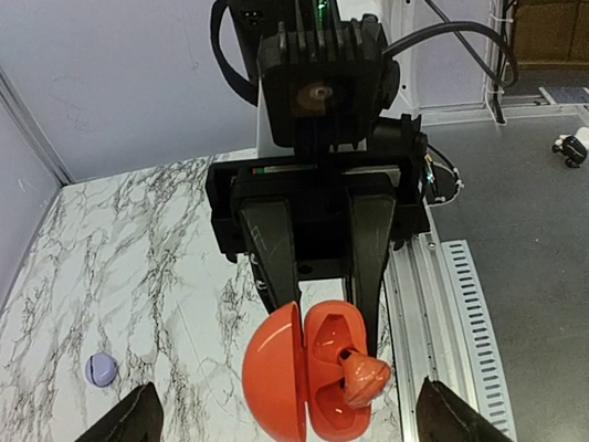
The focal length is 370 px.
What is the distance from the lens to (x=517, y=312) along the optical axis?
16.09 inches

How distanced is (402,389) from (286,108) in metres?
0.37

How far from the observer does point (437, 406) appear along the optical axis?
3.20 inches

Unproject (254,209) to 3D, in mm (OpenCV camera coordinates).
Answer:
(-16, -5, 153)

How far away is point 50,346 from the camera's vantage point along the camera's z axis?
1.637 ft

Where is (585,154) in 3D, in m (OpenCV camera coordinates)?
(0.525, -0.117, 0.525)

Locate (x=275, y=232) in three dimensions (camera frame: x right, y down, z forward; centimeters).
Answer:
(-0.7, 0.5, 14.8)

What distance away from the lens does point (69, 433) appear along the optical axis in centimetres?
39.8

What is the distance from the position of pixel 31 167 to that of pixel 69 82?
23.7 cm

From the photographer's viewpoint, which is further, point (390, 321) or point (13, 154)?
point (13, 154)

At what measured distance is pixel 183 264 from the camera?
56.1 cm

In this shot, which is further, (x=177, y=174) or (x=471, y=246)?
(x=177, y=174)

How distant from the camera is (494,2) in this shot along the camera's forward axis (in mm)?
514

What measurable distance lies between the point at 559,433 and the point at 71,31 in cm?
98.5

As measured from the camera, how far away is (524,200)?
51.5cm

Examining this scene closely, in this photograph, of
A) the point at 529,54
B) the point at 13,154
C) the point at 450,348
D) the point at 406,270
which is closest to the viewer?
the point at 450,348

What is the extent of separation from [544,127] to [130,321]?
32.14 inches

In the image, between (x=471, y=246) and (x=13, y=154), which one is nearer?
(x=471, y=246)

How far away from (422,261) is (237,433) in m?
0.33

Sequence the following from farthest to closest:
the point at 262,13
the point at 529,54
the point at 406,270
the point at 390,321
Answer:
the point at 529,54 → the point at 406,270 → the point at 390,321 → the point at 262,13

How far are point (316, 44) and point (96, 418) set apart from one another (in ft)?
1.73

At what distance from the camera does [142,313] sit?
516 millimetres

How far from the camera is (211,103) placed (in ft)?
2.34
